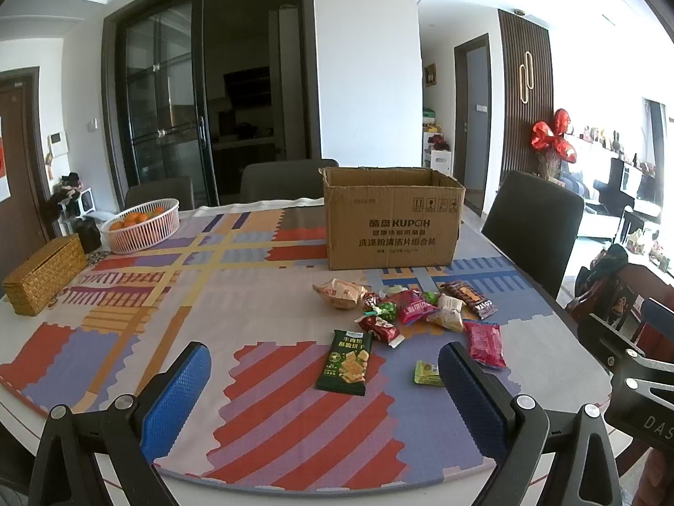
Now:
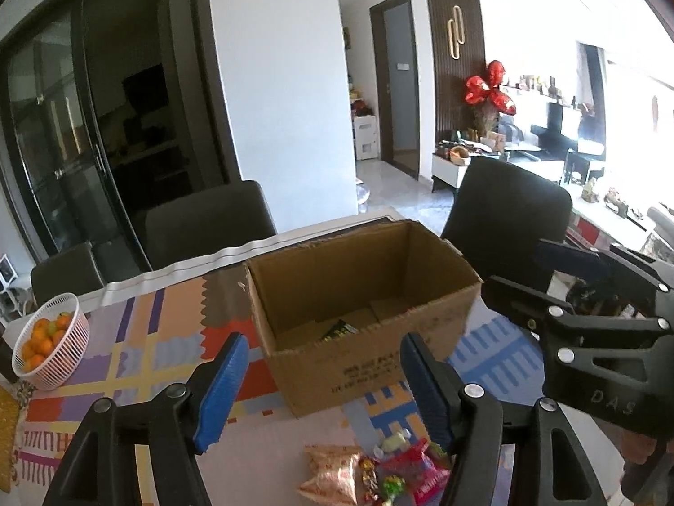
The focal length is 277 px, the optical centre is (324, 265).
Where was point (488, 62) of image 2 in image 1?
[555, 110]
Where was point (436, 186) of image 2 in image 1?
hidden
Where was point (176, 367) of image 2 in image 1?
[250, 243]
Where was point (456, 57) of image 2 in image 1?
[525, 102]
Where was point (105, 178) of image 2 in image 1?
[204, 148]
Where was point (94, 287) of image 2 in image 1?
[187, 208]
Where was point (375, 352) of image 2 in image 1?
[390, 212]
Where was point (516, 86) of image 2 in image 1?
[581, 136]
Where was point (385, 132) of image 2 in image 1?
[459, 169]
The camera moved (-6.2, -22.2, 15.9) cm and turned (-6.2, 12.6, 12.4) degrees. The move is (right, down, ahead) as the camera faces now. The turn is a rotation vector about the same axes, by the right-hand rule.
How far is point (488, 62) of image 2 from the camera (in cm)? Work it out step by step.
Same point in image 1: (555, 110)
Lens distortion: too large to triangulate
Depth by eye: about 177.2 cm
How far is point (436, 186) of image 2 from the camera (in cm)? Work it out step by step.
Same point in image 1: hidden, so can't triangulate
Depth by eye: about 244.1 cm
